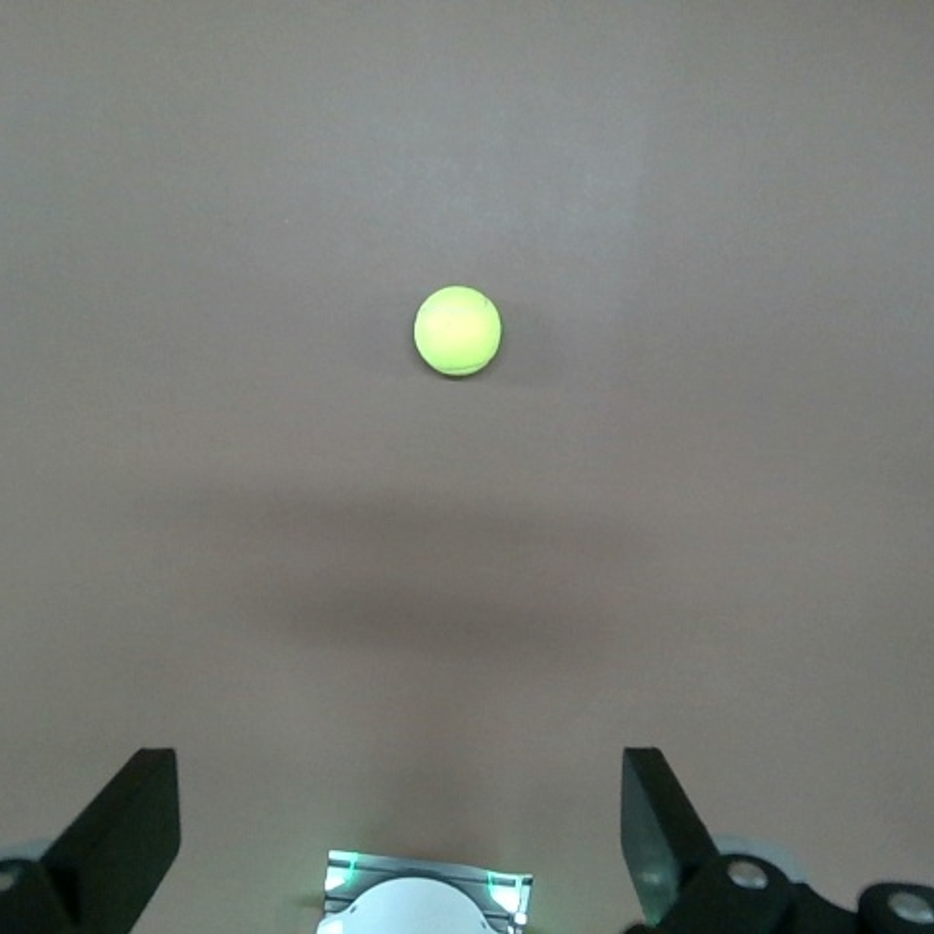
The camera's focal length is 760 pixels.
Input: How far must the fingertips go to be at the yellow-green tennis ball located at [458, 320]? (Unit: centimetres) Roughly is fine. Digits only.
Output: 43
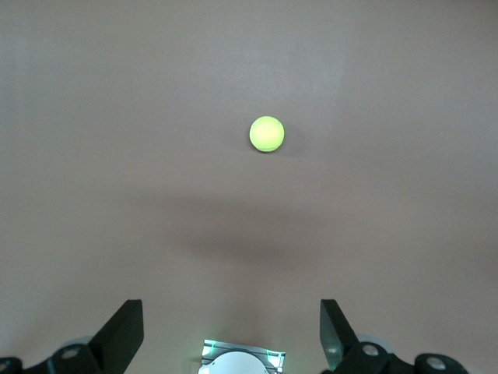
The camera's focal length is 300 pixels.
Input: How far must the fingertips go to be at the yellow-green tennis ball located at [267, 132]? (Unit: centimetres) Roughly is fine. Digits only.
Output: 43
